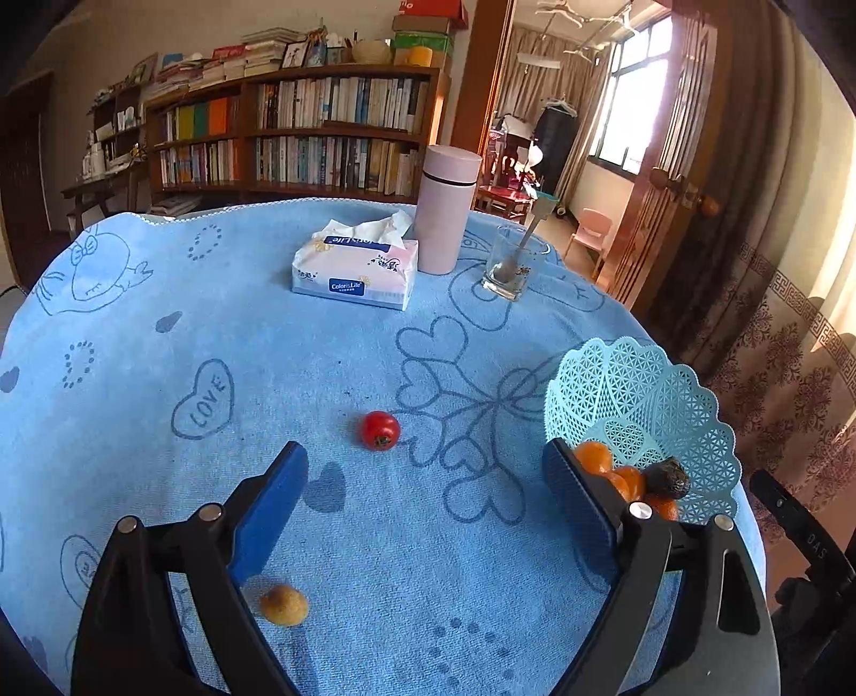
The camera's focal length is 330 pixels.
(1) Should the photographer's focus distance for the small yellow fruit at <284, 605> be set nearer or farther compared with that for the red tomato at <380, 430>?
(1) nearer
(2) farther
Solution: (1)
(2) On the horizontal interval spanning the centers of the red tomato at <380, 430> and the oranges at <594, 458>, which end, right or left, is the red tomato at <380, 430> at?
(1) right
(2) left
Solution: (2)
(3) From the camera's angle, does the small yellow fruit at <284, 605> head right if it's pushed away from the oranges at <594, 458>?
(1) no
(2) yes
Solution: (1)
(4) For the red tomato at <380, 430> and the small yellow fruit at <284, 605> to be equally far from the camera by moving only the red tomato at <380, 430>, should the red tomato at <380, 430> go away from the camera or toward the camera?
(1) away from the camera
(2) toward the camera
Solution: (2)
